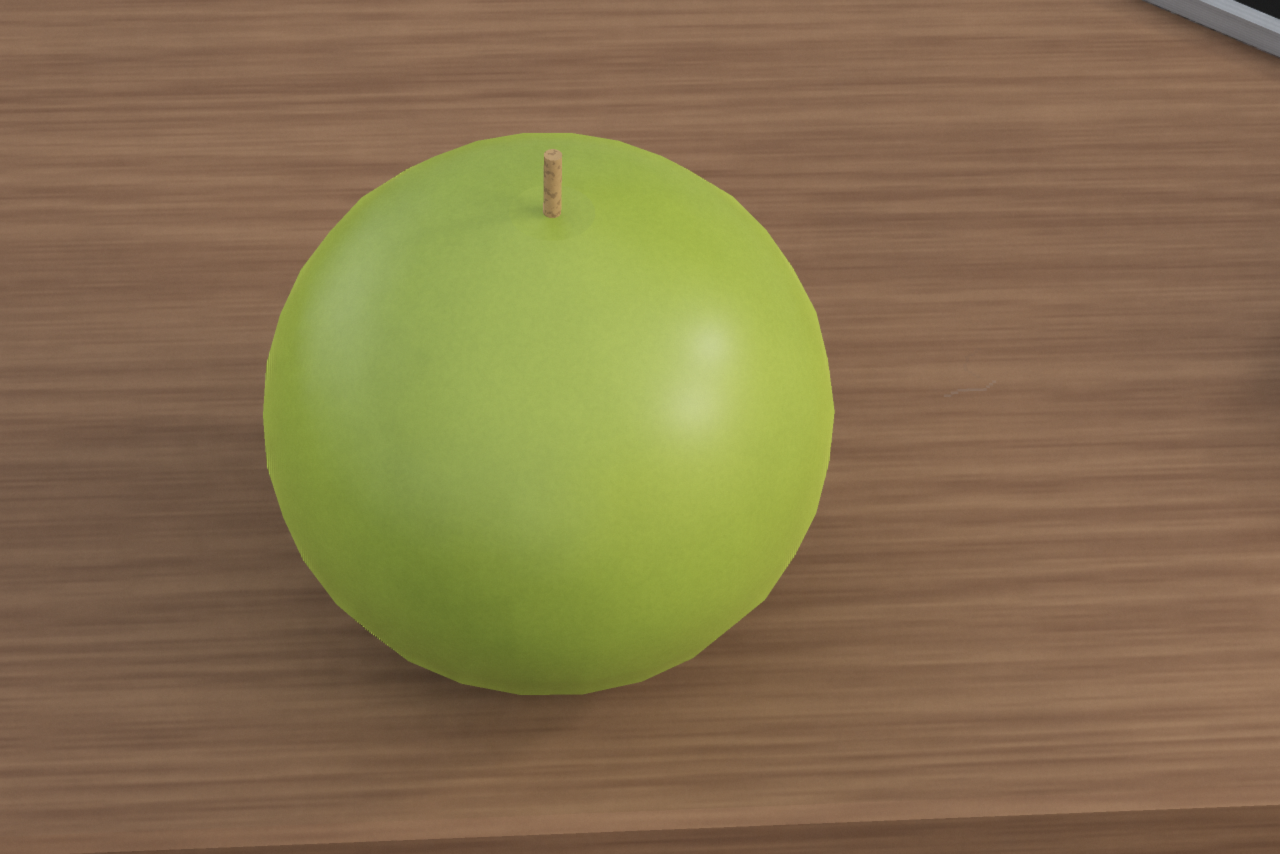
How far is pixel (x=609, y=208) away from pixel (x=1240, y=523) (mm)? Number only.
130
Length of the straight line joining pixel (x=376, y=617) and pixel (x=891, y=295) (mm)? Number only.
136
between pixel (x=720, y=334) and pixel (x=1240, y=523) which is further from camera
pixel (x=1240, y=523)
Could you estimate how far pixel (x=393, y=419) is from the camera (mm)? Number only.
415
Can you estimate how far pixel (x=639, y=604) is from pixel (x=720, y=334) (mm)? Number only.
39
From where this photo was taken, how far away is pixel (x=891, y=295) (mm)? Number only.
531
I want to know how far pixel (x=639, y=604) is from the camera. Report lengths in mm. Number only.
422
